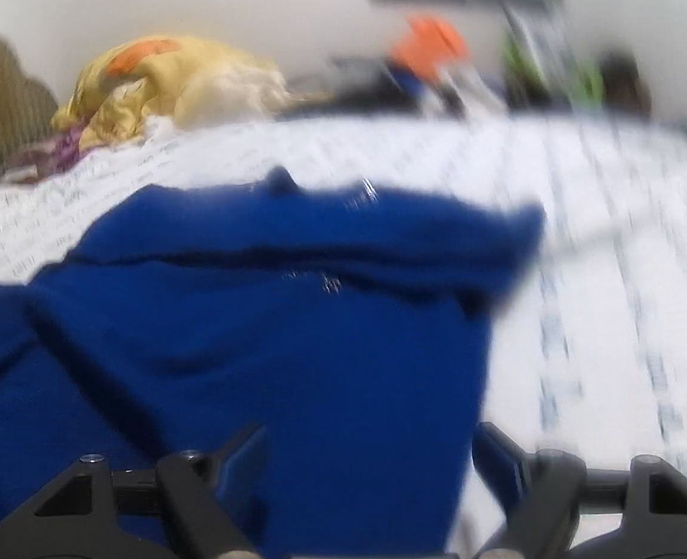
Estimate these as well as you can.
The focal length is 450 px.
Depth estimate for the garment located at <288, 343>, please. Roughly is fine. Around 26 centimeters
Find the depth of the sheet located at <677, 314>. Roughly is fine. Around 26 centimeters
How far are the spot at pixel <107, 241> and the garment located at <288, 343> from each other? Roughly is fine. Around 27 centimeters
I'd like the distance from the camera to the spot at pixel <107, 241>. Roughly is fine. Around 41 centimeters
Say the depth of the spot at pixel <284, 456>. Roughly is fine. Around 19 centimeters
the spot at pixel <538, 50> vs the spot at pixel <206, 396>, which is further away The spot at pixel <538, 50>
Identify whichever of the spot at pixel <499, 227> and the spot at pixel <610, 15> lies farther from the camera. The spot at pixel <610, 15>
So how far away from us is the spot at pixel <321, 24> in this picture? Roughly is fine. Around 216 centimeters
